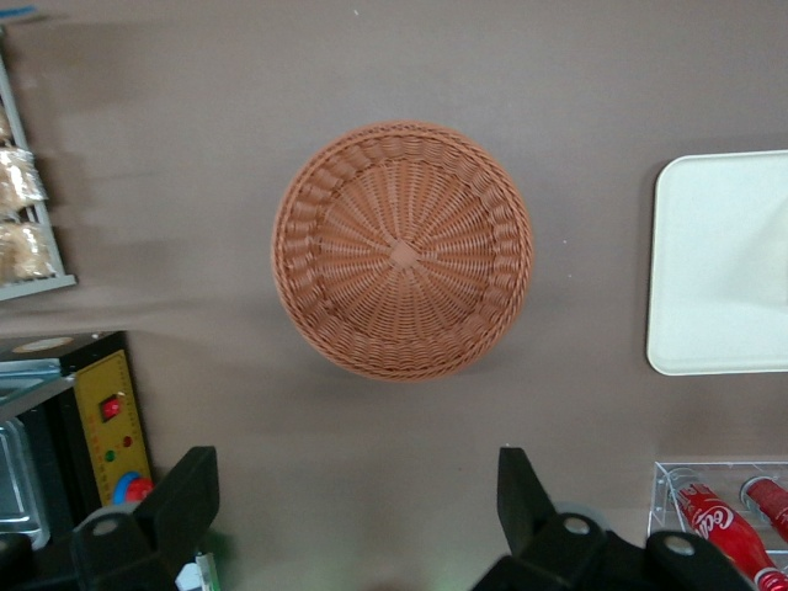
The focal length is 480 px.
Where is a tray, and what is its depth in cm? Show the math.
Position in the image: (720, 264)
Edge pixels: (717, 154), (717, 373)
Apparent size = 373 - 154 = 219 px
Physical size: about 26.6 cm
Distance from the camera = focal length * physical size / apparent size = 480 * 26.6 / 219 = 58.3 cm
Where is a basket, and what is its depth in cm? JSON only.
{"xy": [403, 250], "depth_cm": 57.1}
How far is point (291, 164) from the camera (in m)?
0.57
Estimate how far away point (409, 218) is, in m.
0.56
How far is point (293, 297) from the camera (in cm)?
55.8
